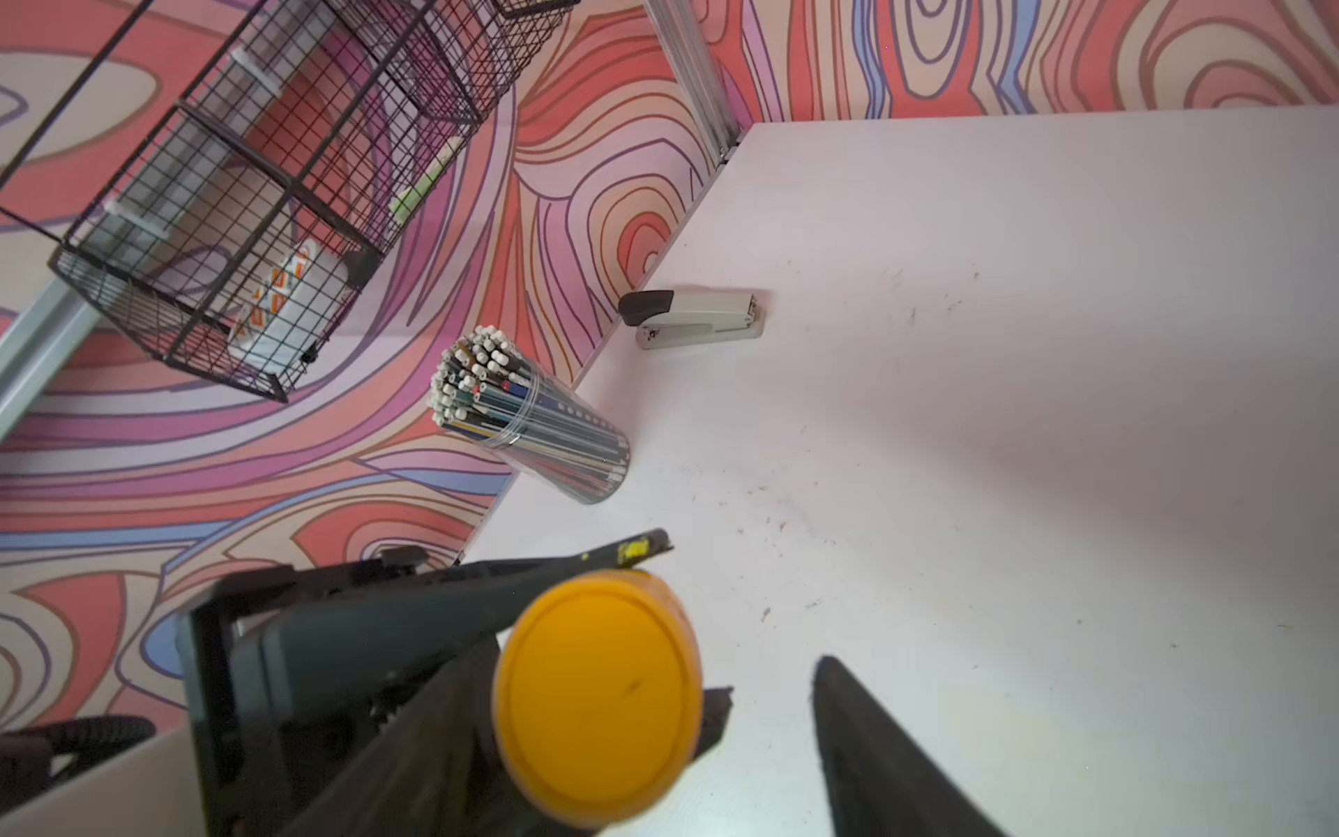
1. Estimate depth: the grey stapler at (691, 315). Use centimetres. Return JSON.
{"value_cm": 47.2}
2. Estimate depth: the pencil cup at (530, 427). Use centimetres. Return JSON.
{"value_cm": 38.9}
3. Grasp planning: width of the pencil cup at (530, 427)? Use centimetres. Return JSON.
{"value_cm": 7.5}
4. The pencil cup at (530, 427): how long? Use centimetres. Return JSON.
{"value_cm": 19.8}
